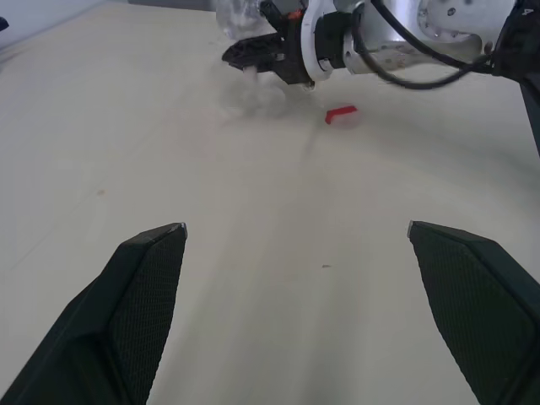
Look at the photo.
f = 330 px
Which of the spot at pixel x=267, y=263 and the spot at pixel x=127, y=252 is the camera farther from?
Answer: spot at pixel x=267, y=263
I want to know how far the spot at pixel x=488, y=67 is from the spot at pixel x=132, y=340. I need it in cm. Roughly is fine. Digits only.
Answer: 30
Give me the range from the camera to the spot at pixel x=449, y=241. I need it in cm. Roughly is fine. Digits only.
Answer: 8
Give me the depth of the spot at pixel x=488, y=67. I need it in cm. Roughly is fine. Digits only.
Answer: 26
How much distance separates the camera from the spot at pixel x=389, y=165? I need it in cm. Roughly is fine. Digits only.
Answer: 32
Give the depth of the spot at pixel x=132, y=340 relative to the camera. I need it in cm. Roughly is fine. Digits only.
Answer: 6
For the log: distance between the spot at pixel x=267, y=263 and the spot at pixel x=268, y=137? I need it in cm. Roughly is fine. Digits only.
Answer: 16
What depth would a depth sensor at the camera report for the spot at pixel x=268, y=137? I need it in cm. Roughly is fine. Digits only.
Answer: 36
